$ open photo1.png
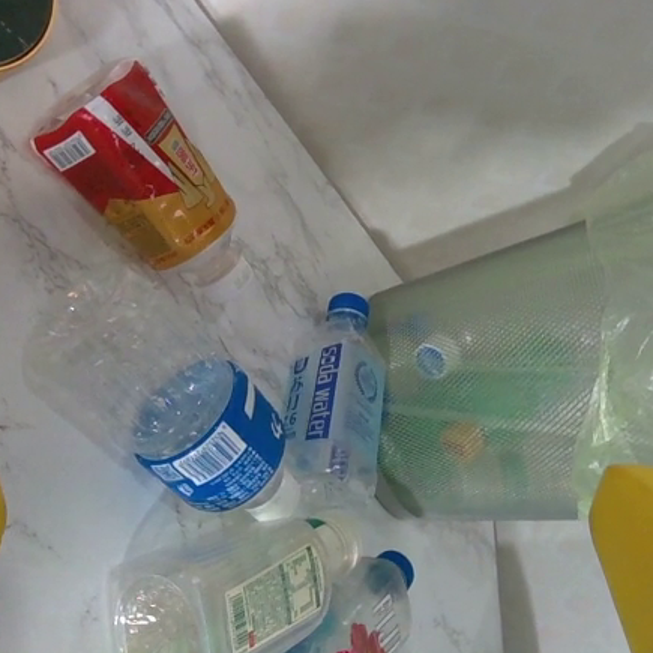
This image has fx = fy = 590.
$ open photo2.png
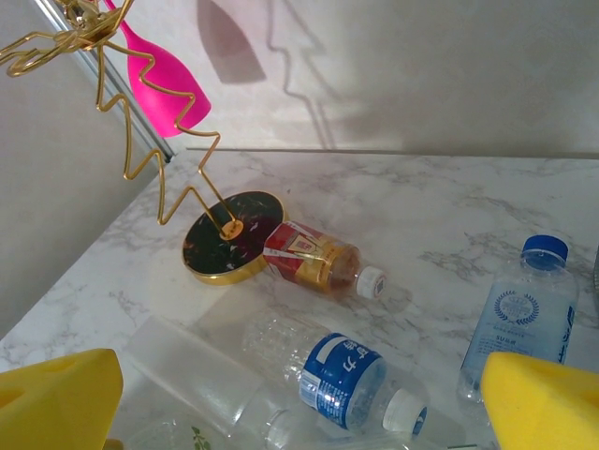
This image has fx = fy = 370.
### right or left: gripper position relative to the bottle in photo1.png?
right

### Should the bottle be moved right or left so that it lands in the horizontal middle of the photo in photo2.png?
left

